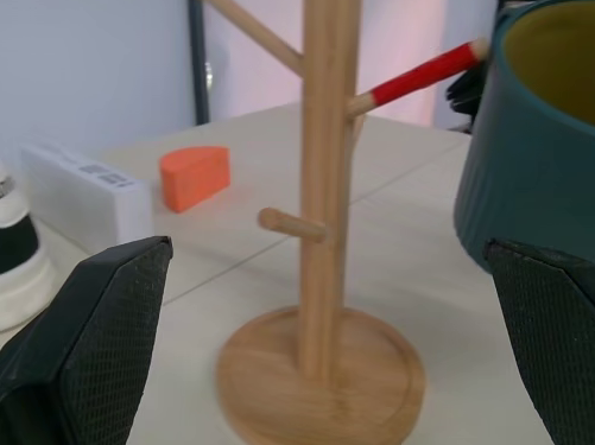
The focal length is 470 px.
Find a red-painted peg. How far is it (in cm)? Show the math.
Pixel: (423, 72)
Edge pixels: (349, 113), (487, 45)
Span in pixels = √((487 - 349)² + (113 - 45)²) = 154 px
Physical span ≈ 6.1 cm
Distance = focal length × physical span / span in pixels = 470 × 6.1 / 154 = 18.6 cm
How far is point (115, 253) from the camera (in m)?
0.083
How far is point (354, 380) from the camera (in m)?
0.279
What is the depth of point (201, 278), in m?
0.392
